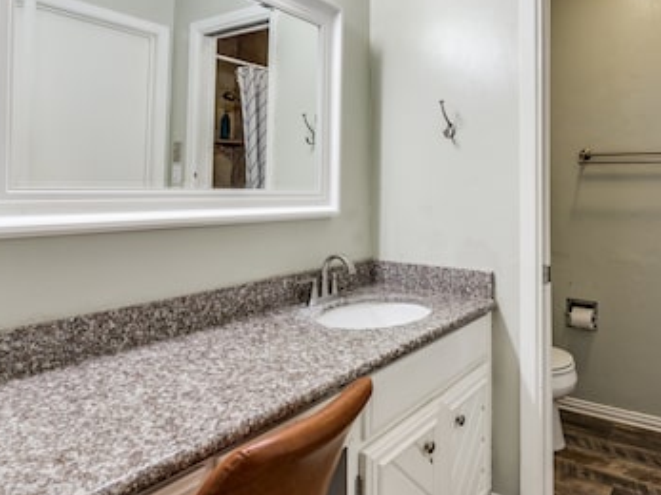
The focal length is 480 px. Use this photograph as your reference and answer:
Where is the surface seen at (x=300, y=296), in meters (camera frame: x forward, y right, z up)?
(1.70, -0.08, -0.15)

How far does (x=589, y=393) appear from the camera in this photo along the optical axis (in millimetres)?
2393

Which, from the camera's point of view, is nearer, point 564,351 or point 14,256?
point 14,256

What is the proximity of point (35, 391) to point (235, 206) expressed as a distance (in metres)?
0.67

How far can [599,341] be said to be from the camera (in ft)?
7.66

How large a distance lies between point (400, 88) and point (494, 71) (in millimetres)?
393

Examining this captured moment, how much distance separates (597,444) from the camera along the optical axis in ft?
6.97

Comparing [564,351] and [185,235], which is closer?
[185,235]

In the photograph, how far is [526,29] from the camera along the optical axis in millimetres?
1476

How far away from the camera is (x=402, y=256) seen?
75.1 inches

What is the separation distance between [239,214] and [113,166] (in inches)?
14.3

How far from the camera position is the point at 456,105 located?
1.68 meters

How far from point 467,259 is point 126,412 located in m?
1.18

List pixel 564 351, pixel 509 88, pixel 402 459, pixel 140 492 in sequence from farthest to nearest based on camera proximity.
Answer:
pixel 564 351 > pixel 509 88 > pixel 402 459 > pixel 140 492

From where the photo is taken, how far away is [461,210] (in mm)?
1711

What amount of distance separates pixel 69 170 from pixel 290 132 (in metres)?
0.69

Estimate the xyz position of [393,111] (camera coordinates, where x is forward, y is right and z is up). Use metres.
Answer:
(1.87, 0.26, 0.55)

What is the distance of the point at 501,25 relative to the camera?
60.8 inches

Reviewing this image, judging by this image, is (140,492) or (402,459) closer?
(140,492)

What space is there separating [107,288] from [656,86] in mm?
2370

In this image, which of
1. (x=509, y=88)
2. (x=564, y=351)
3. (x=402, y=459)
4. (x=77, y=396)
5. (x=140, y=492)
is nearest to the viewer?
(x=140, y=492)

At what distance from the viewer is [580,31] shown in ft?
7.35

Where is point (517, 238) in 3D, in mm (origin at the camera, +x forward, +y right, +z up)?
(1584, 647, 32)
